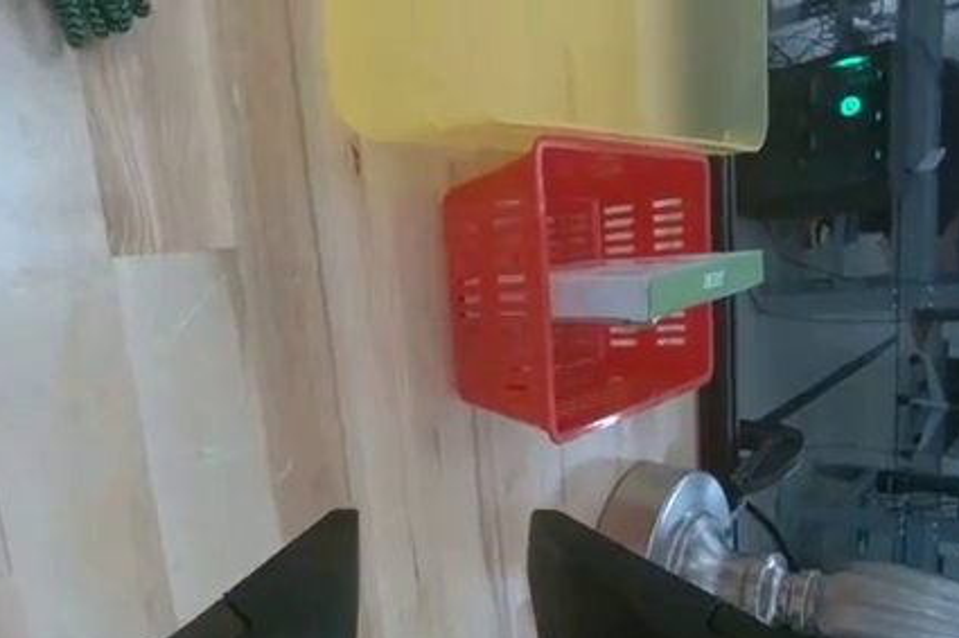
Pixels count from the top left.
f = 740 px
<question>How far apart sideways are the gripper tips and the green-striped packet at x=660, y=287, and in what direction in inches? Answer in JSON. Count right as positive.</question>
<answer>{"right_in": 3.6}</answer>
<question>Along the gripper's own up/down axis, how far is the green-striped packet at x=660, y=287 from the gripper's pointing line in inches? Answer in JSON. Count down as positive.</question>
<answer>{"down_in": -0.2}</answer>
